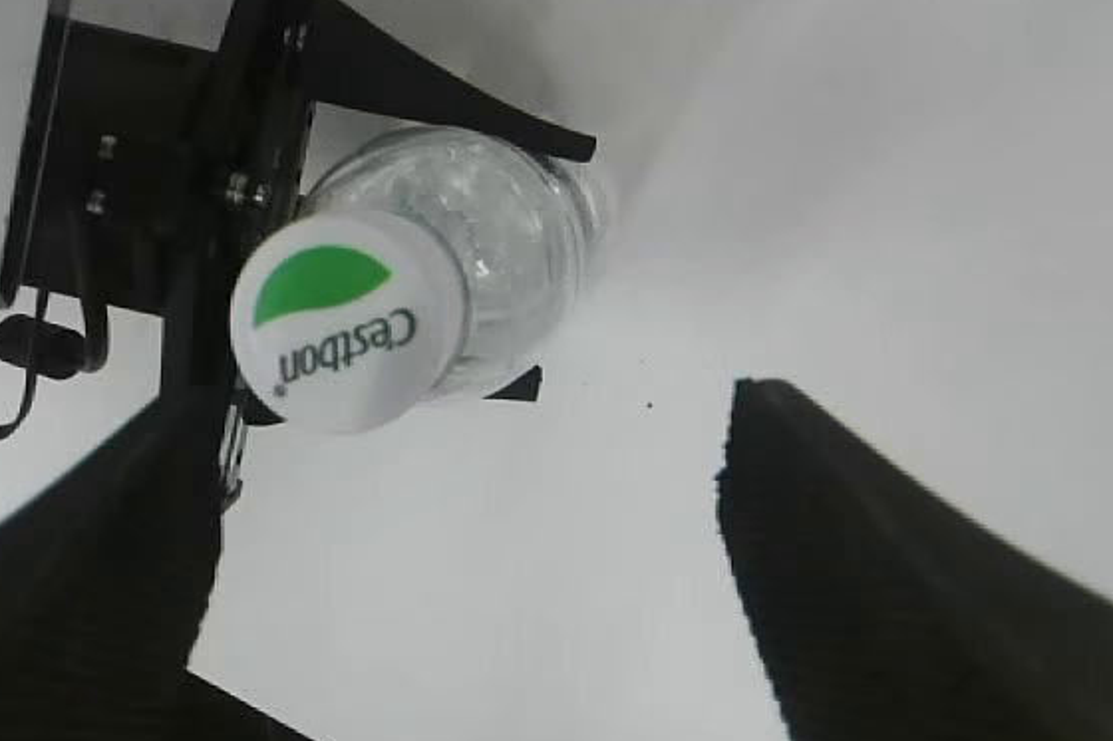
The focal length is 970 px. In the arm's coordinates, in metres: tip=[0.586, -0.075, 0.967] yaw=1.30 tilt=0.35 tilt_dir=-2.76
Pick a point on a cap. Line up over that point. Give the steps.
Cap: pixel (342, 320)
Going straight down, the gripper lands at: (567, 293)
Gap right in the image ≈ -0.024 m
Gap up in the image ≈ 0.012 m, after correcting for the viewing angle (in raw pixels, the point is below the landing spot)
Image right, in the arm's axes = (cos(yaw), sin(yaw)) = (cos(1.30), sin(1.30)) = (0.267, 0.964)
Image up, in the arm's axes = (-sin(yaw), cos(yaw)) = (-0.964, 0.267)
Move = gap right × image right + gap up × image up = -0.024 × (0.267, 0.964) + 0.012 × (-0.964, 0.267) = (-0.018, -0.020) m
Target = tip + move = (0.586, -0.075) + (-0.018, -0.020) = (0.568, -0.095) m
Length of the move = √((-0.018)² + (-0.020)²) = 0.027 m
Lined up before the move (within 0.02 m)? 0.027 ≥ 0.02, so no
